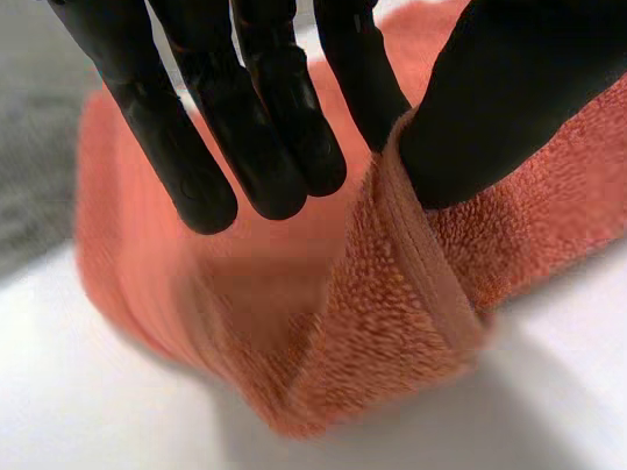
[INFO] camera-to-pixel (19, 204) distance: 309 millimeters
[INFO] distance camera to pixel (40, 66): 565 millimeters
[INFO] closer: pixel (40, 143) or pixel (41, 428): pixel (41, 428)
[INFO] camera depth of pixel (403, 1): 541 millimeters
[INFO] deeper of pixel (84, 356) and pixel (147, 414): pixel (84, 356)
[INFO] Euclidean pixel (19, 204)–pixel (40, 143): 55 millimeters
